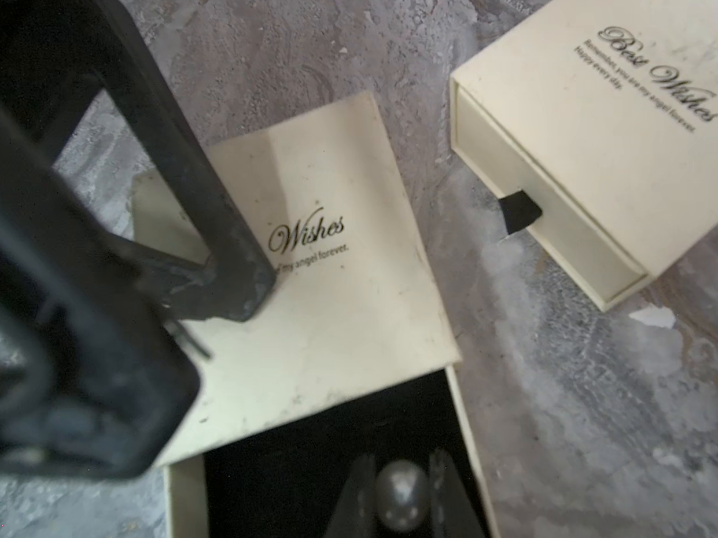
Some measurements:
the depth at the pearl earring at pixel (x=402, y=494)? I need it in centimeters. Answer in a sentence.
In camera coordinates, the pearl earring at pixel (x=402, y=494) has a depth of 7.9 cm.
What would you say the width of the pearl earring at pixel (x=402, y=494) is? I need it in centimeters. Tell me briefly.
The pearl earring at pixel (x=402, y=494) is roughly 1.1 cm across.
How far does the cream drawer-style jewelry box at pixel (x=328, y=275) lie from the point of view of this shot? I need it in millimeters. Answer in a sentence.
The cream drawer-style jewelry box at pixel (x=328, y=275) appears at a camera distance of 101 mm.
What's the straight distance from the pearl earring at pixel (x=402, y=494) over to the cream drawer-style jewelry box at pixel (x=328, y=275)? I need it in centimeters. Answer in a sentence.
The straight-line distance between the pearl earring at pixel (x=402, y=494) and the cream drawer-style jewelry box at pixel (x=328, y=275) is 5.0 cm.
